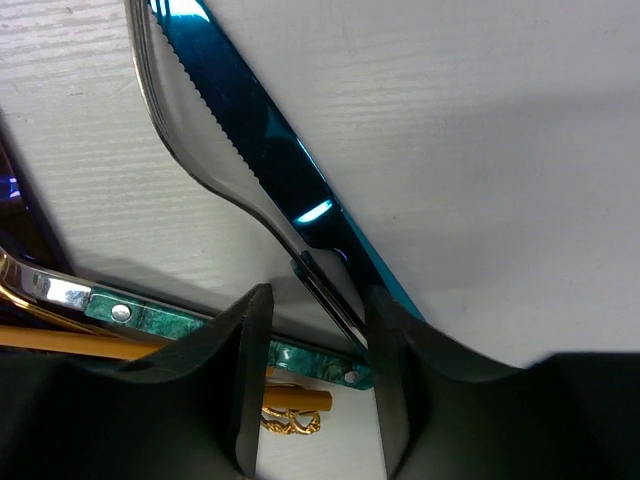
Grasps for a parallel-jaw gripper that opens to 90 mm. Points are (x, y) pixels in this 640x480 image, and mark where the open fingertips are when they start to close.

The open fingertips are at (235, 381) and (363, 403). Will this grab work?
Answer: Yes

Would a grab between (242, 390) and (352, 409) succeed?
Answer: Yes

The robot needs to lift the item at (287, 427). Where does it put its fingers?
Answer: [[226, 374], [358, 429]]

